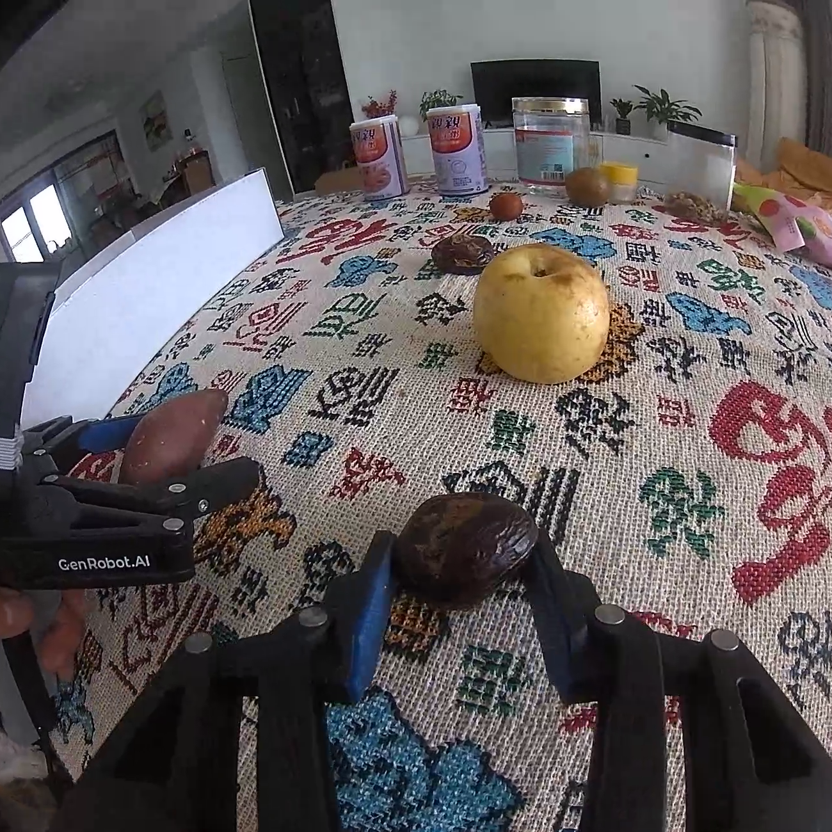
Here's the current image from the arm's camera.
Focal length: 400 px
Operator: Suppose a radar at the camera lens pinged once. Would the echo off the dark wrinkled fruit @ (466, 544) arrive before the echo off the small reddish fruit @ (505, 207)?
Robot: yes
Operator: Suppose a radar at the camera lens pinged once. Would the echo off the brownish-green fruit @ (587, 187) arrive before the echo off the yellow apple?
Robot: no
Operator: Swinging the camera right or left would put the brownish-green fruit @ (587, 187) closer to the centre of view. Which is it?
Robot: right
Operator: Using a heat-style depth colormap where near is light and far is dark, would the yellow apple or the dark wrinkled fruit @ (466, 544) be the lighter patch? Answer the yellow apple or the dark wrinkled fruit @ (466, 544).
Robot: the dark wrinkled fruit
